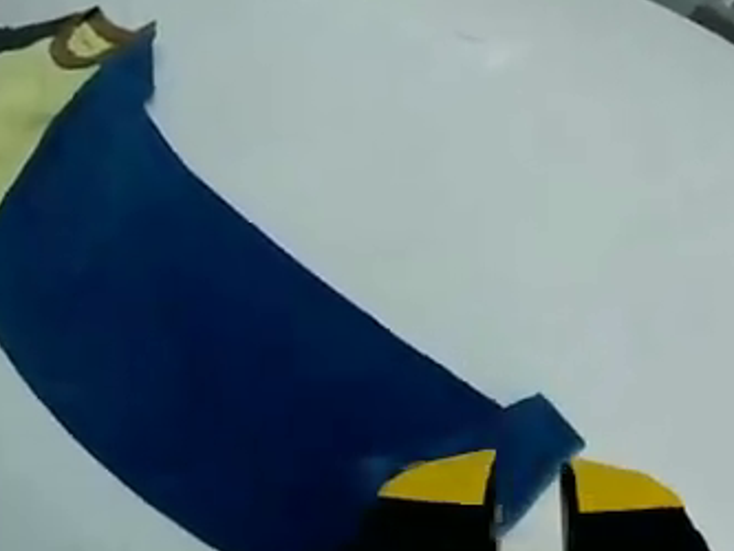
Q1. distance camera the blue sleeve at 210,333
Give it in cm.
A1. 17.2 centimetres from the camera.

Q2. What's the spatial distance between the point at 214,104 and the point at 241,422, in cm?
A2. Roughly 19.6 centimetres in a straight line.

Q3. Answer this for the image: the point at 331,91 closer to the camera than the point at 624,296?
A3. nope

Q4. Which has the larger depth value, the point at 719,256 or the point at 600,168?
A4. I'd go with the point at 600,168.

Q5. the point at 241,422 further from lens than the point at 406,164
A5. nope

